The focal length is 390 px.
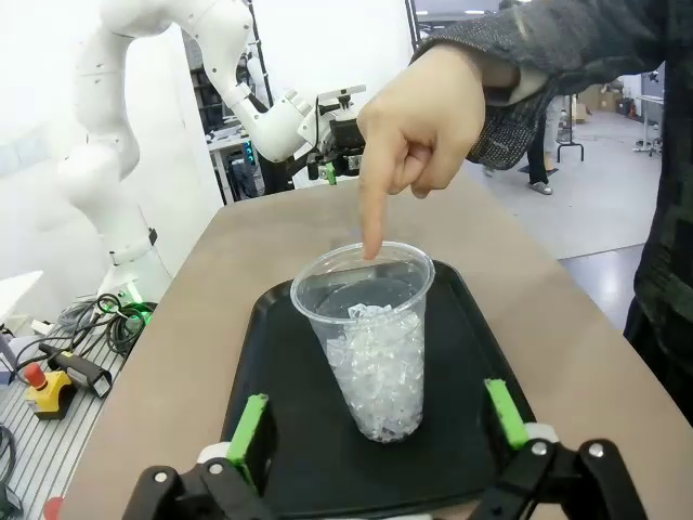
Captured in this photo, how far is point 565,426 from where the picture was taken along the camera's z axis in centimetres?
27.3

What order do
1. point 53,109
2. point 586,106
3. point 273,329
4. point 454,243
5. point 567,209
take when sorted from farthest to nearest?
point 586,106, point 567,209, point 53,109, point 454,243, point 273,329

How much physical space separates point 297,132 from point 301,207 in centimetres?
18.2

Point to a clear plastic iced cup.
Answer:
[370, 337]

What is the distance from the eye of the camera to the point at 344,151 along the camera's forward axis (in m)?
0.559

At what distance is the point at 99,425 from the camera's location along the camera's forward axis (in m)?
0.347

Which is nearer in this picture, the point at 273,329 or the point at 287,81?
the point at 273,329

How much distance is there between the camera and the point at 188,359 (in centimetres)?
43.2

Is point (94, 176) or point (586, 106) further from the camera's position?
point (586, 106)

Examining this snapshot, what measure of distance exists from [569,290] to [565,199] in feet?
9.306

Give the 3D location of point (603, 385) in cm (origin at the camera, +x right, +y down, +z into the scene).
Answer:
(24.2, 10.7, 29.9)

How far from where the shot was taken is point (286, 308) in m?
0.487

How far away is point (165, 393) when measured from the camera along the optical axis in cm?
38.5

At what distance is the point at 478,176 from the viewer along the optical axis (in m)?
3.453

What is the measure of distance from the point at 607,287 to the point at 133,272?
2.113 metres

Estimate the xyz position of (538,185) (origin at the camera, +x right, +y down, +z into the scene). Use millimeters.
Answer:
(1623, -736, 2949)

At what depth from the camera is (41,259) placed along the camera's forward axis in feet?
5.951

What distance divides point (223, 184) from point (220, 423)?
265.2cm

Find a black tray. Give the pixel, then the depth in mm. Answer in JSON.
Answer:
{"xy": [287, 434], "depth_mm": 318}
